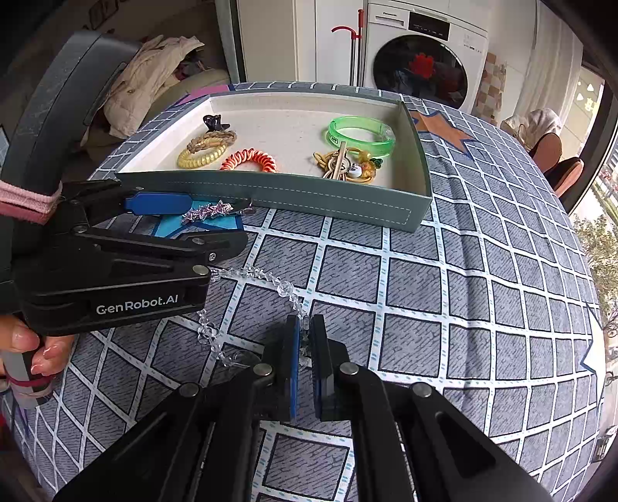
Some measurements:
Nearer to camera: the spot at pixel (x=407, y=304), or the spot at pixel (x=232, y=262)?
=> spot at pixel (x=407, y=304)
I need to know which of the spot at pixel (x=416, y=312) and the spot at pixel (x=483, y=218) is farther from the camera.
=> spot at pixel (x=483, y=218)
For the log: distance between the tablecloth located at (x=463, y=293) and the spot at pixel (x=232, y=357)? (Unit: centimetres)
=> 15.2
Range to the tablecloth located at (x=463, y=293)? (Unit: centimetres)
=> 13.4
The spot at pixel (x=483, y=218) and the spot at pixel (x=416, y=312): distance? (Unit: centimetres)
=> 12.5
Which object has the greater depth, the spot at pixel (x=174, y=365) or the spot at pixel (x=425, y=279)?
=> spot at pixel (x=425, y=279)
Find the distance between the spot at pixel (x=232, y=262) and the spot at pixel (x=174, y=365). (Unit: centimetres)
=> 7.7
